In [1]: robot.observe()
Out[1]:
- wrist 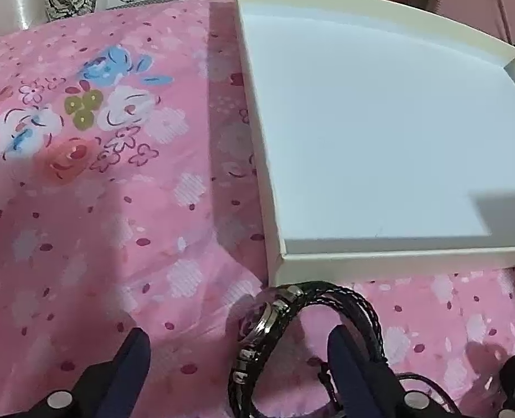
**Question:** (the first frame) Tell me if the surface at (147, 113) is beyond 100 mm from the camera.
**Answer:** Yes.

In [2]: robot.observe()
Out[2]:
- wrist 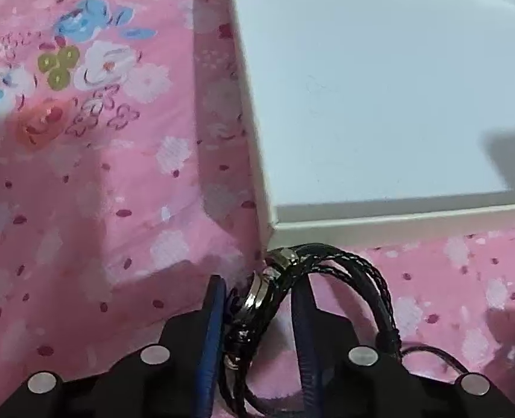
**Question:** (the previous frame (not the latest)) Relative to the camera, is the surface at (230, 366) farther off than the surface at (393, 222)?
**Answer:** No.

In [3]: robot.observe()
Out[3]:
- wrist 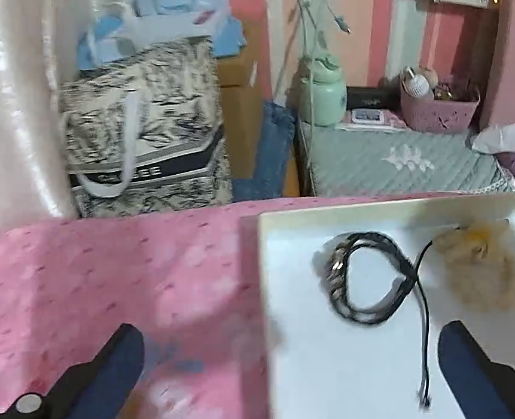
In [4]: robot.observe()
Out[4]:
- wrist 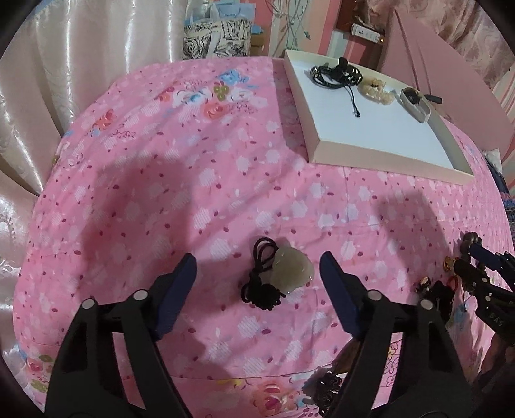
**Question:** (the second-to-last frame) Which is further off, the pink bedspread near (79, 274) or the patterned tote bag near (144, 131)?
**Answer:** Between the pink bedspread near (79, 274) and the patterned tote bag near (144, 131), the more distant from the lens is the patterned tote bag.

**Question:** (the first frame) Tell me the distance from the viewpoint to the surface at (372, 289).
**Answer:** The camera depth at the surface at (372, 289) is 146 mm.

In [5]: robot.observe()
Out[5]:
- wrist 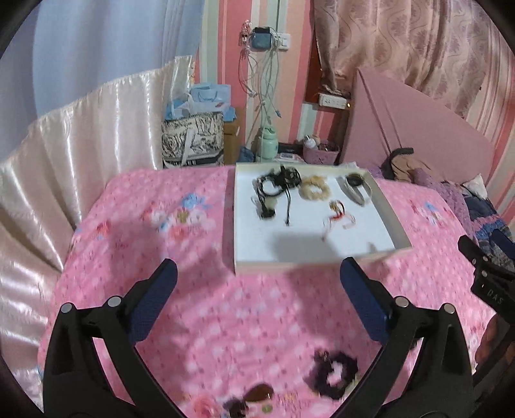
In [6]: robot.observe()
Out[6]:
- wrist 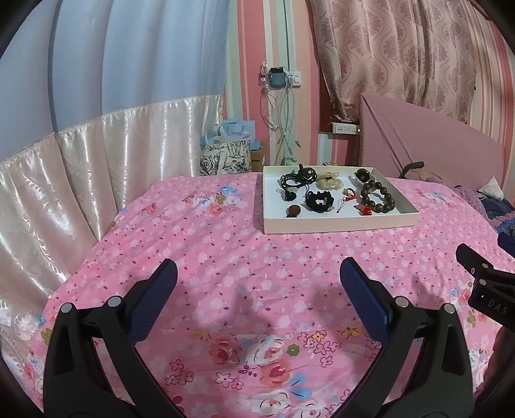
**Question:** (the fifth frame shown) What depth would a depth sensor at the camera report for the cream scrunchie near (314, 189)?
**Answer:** The camera is separated from the cream scrunchie near (314, 189) by 404 mm.

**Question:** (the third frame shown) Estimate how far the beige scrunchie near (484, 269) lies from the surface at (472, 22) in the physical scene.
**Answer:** From the surface at (472, 22) to the beige scrunchie near (484, 269) it is 781 mm.

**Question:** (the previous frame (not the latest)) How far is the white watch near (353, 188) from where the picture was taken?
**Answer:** The camera depth at the white watch near (353, 188) is 432 mm.

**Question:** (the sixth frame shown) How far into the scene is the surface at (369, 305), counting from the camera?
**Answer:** The estimated depth of the surface at (369, 305) from the camera is 69 mm.

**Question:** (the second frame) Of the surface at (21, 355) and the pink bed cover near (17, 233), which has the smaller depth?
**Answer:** From the camera's viewpoint, the closer of the surface at (21, 355) and the pink bed cover near (17, 233) is the surface at (21, 355).

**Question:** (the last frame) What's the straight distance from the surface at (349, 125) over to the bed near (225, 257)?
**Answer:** A straight line from the surface at (349, 125) to the bed near (225, 257) would be 1032 mm long.

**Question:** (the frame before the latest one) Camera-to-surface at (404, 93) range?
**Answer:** From where the picture was taken, the surface at (404, 93) is about 730 mm away.

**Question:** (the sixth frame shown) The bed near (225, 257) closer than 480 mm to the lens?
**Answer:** Yes.

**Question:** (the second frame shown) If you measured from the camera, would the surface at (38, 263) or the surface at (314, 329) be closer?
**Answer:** Comparing how far the surface at (38, 263) and the surface at (314, 329) are from the camera, the nearer is the surface at (314, 329).

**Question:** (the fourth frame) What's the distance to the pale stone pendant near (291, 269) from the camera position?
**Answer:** The pale stone pendant near (291, 269) sits 133 mm from the camera.

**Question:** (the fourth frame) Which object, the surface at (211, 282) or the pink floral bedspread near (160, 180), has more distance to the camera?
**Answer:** Of the two, the surface at (211, 282) and the pink floral bedspread near (160, 180), the farther is the pink floral bedspread near (160, 180).

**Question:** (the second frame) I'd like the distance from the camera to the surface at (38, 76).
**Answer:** The camera depth at the surface at (38, 76) is 153 mm.

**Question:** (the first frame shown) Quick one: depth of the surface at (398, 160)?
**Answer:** The surface at (398, 160) appears at a camera distance of 188 mm.

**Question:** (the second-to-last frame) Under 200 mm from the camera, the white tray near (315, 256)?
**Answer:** No.

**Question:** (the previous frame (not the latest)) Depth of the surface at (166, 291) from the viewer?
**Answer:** Relative to the camera, the surface at (166, 291) sits at a depth of 91 mm.

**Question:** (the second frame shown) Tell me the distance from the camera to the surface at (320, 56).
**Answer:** As far as I can tell, the surface at (320, 56) is 194 mm from the camera.

